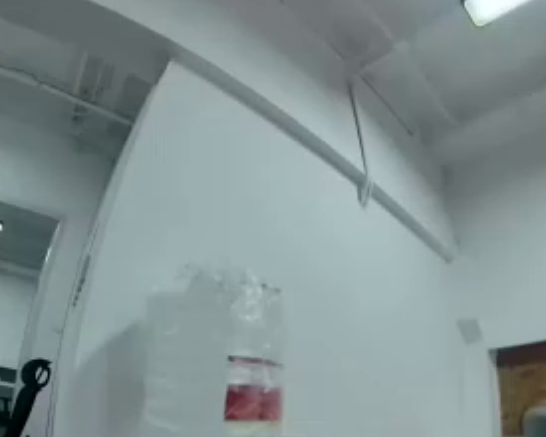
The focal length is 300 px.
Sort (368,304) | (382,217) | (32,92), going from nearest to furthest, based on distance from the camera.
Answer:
(368,304)
(382,217)
(32,92)

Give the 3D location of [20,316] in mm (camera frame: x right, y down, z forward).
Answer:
(-3961, 1331, 3666)

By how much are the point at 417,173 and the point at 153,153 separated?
1903 millimetres

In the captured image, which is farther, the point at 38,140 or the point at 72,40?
the point at 38,140

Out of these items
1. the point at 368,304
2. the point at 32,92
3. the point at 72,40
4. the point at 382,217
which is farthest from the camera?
the point at 32,92

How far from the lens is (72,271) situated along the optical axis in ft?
6.995

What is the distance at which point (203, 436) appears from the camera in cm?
35.0

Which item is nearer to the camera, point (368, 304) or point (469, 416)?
point (368, 304)

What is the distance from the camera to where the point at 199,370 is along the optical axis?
1.312 ft

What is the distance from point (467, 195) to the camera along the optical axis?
2.363 meters

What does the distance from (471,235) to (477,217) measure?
16.3 centimetres

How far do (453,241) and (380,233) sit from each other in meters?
1.161

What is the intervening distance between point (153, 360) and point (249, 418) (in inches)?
7.22

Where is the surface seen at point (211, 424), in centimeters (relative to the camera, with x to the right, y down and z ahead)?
(-9.0, 29.2, 35.9)

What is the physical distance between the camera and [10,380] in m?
3.164

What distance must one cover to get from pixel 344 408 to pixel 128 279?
82.1 centimetres

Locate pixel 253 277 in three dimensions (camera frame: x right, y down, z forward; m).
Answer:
(-0.034, 0.100, 0.510)

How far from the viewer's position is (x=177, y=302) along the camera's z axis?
458mm

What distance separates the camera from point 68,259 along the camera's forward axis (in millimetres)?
2142

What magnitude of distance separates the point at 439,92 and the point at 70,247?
316.1cm

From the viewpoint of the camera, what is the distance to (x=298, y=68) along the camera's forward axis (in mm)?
1498

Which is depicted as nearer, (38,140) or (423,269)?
(423,269)

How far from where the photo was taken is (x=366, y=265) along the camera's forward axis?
1292 mm
